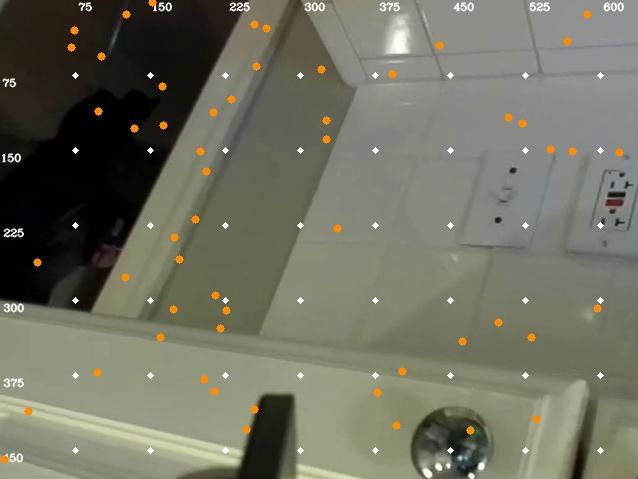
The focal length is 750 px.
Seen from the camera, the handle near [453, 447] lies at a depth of 276 millimetres.
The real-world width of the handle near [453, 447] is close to 31 millimetres.
